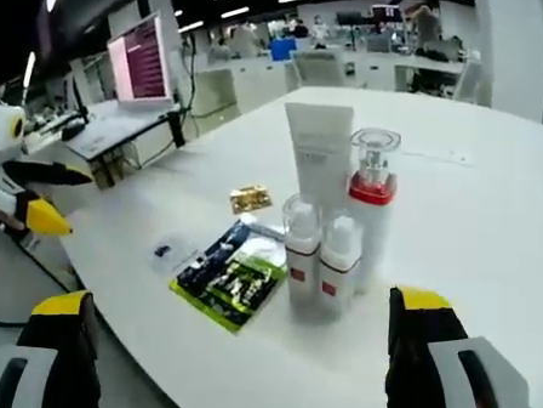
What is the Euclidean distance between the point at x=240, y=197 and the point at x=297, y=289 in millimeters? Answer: 238
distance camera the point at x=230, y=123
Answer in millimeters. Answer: 821
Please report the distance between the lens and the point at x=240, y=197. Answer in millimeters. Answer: 448
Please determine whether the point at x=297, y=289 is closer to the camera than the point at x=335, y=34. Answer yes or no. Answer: yes
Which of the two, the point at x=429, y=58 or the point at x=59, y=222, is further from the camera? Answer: point at x=429, y=58
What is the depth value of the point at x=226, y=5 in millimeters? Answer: 4151
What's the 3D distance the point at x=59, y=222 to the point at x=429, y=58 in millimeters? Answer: 3393
